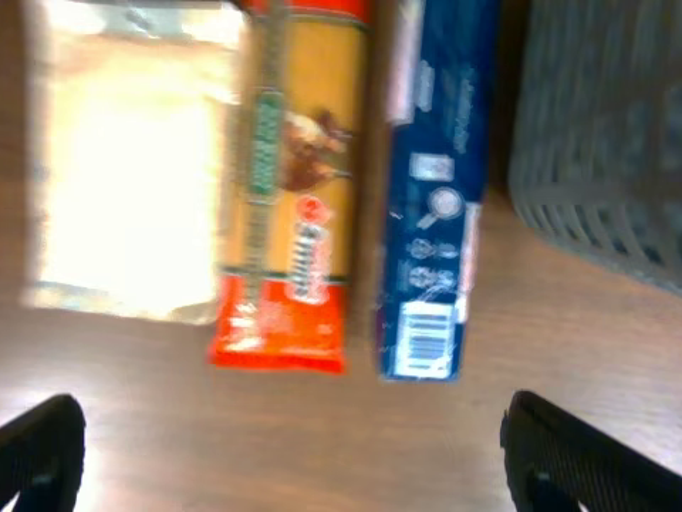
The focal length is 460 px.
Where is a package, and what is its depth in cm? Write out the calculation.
Pixel: (280, 333)
Edge pixels: (236, 179), (351, 187)
Apparent size = √((351 − 236)² + (187 − 179)²) = 115 px
Actual size ≈ 8.3 cm
Distance = focal length × actual size / apparent size = 460 × 8.3 / 115 = 33.2 cm
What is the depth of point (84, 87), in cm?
35.0
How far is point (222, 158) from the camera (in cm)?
35.0
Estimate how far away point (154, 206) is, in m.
0.354
